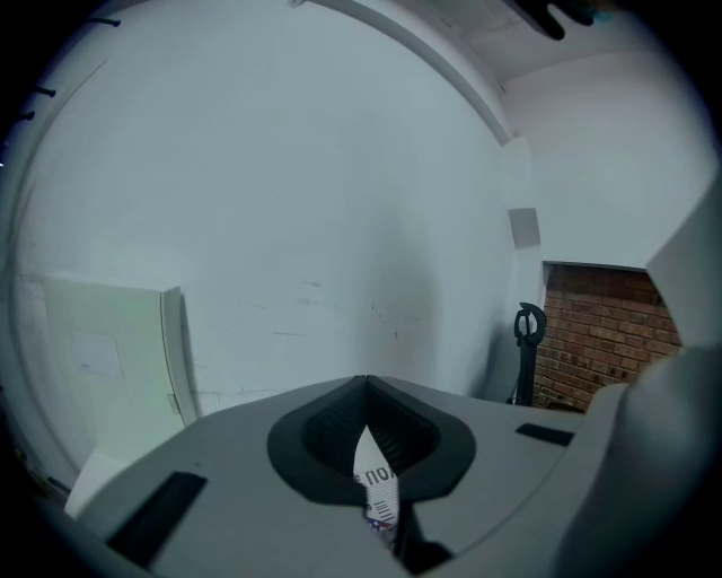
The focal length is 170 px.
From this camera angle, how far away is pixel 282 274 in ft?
0.87

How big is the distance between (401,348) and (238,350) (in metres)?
0.34

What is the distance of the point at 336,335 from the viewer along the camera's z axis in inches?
12.57

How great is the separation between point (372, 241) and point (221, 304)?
0.961 ft

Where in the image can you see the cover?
(378, 484)

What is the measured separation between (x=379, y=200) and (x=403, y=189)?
0.08m

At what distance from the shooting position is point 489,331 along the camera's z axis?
25.96 inches

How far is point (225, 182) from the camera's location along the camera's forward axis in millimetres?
201

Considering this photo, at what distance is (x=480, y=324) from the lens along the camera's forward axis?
60.0 centimetres

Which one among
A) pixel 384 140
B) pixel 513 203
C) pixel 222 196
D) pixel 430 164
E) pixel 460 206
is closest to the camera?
pixel 222 196

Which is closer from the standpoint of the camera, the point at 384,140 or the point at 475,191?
the point at 384,140

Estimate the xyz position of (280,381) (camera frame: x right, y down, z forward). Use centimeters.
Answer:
(-15.6, 17.2, 28.0)

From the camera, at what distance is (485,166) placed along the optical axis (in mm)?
557

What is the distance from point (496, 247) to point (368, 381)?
81.8 centimetres

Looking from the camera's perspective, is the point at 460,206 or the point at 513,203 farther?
the point at 513,203

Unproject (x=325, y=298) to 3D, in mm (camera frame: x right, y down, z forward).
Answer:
(-68, 16, 302)

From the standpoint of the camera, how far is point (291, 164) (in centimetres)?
24.6

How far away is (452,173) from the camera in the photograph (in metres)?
0.44
